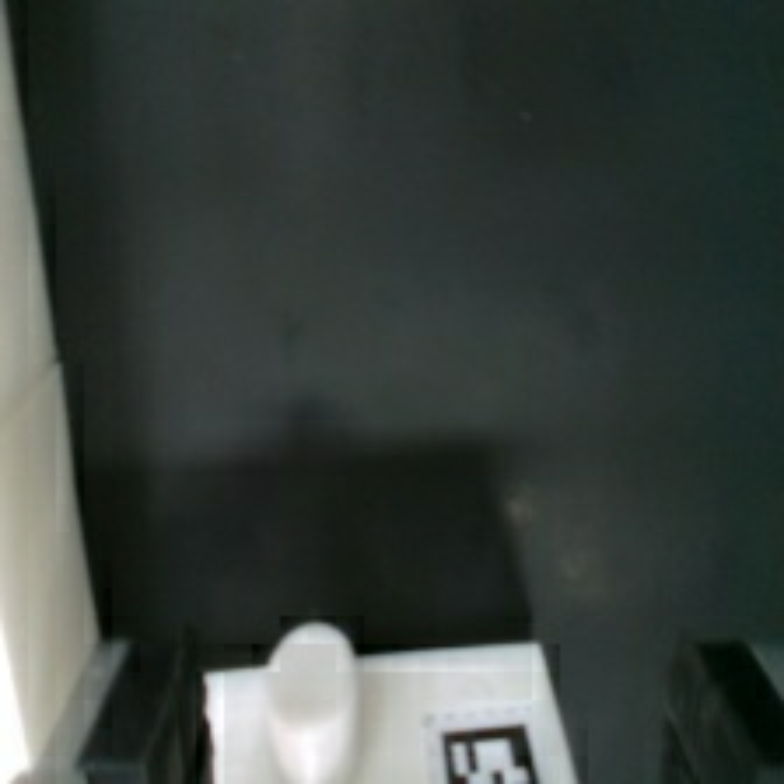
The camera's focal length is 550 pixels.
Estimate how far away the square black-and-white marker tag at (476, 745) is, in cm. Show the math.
Real size ≈ 2.3 cm
Edge pixels: (428, 745), (526, 745)
Size in the image = 526 - 428 = 98 px
Distance = focal length · real size / size in the image = 550 · 2.3 / 98 = 12.9 cm
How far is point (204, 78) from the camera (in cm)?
11.5
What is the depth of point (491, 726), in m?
0.132
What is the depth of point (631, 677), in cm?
15.3
